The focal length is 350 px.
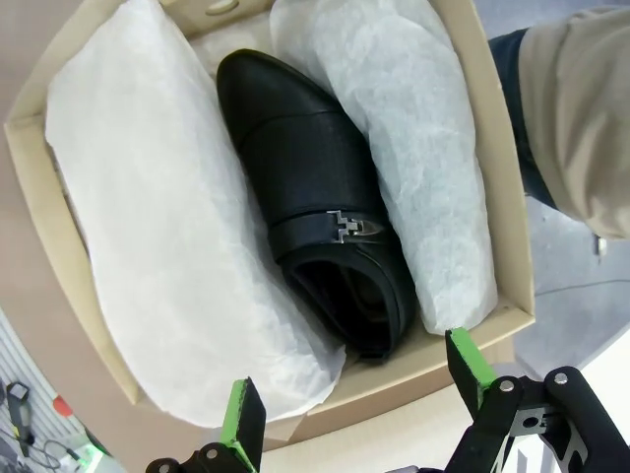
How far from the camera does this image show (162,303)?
0.267m

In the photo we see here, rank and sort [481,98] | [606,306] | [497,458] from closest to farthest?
[497,458]
[481,98]
[606,306]

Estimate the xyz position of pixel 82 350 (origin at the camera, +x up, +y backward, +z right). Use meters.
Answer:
(-0.120, -0.371, -0.307)

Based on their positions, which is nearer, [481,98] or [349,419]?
[481,98]

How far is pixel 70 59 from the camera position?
0.695 feet

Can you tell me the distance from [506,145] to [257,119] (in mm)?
179

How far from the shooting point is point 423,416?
0.395m

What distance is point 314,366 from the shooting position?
10.31 inches

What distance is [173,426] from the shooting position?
42.5 centimetres

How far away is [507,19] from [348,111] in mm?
1297

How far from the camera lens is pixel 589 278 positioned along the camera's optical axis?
4.705 feet

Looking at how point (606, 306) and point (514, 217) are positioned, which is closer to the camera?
point (514, 217)

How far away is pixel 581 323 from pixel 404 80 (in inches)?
76.14

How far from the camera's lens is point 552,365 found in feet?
5.287

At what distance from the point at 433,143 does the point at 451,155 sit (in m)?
0.015

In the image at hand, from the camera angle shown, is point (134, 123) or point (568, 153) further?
point (568, 153)

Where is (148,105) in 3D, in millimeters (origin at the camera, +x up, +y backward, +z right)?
(102, -209, -119)

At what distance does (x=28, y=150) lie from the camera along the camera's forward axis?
0.250 m

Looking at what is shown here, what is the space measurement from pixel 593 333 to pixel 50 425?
2.360 metres

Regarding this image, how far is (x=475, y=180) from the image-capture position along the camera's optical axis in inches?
9.28

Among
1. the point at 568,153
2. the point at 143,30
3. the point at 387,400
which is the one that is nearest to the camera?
the point at 143,30

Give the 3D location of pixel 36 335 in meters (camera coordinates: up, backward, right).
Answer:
(-0.106, -0.358, -0.381)

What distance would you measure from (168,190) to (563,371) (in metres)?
0.245
